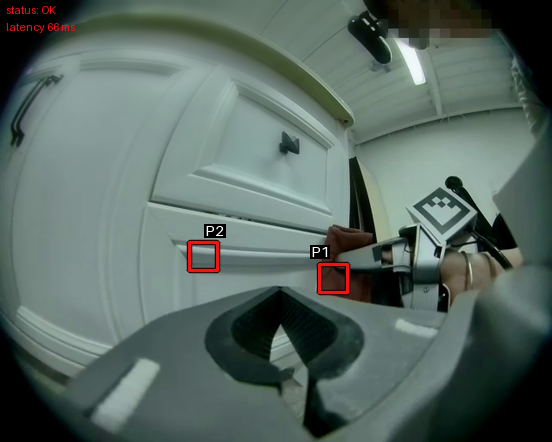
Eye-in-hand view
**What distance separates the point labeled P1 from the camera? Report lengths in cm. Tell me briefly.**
17.7 centimetres, roughly.

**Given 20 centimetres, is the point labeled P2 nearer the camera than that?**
yes

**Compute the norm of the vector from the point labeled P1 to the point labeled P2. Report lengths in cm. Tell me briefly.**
roughly 17.5 centimetres

